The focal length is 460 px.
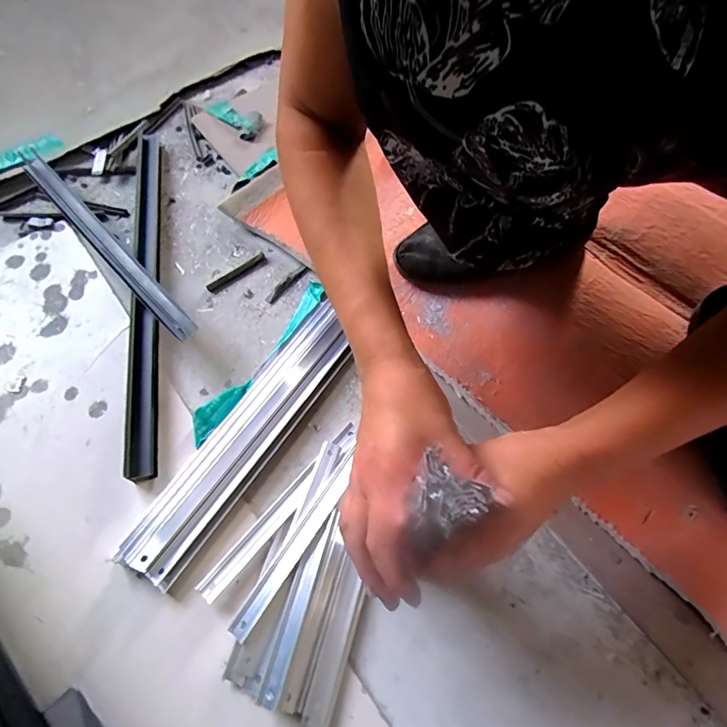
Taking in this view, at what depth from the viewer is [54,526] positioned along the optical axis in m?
0.43

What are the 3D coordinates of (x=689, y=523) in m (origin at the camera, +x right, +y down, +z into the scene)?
(0.309, 0.151, 0.431)

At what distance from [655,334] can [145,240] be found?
2.018 feet

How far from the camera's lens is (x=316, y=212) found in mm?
351

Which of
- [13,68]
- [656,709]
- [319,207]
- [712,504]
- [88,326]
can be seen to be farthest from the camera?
[13,68]

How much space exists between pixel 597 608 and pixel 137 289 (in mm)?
569

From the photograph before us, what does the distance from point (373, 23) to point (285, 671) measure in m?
0.43

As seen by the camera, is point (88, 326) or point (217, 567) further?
point (88, 326)

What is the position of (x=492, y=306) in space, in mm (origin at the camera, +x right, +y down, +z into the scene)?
(151, -67, 532)

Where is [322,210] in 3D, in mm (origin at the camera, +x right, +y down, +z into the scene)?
(-31, -117, 348)

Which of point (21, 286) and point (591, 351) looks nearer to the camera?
point (591, 351)

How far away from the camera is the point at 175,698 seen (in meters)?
0.38

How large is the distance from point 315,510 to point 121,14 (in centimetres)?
93.5

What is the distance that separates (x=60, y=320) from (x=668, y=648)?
2.326ft

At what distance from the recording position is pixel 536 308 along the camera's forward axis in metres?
0.53

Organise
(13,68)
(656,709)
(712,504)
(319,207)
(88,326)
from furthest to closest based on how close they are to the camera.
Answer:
(13,68)
(88,326)
(712,504)
(656,709)
(319,207)

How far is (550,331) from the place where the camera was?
519mm

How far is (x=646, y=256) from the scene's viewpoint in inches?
22.33

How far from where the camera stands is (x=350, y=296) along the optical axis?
0.33 metres

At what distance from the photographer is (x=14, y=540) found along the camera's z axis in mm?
427

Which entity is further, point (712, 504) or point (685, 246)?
point (685, 246)

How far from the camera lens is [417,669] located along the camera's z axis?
1.272 ft

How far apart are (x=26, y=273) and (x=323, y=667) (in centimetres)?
56.0
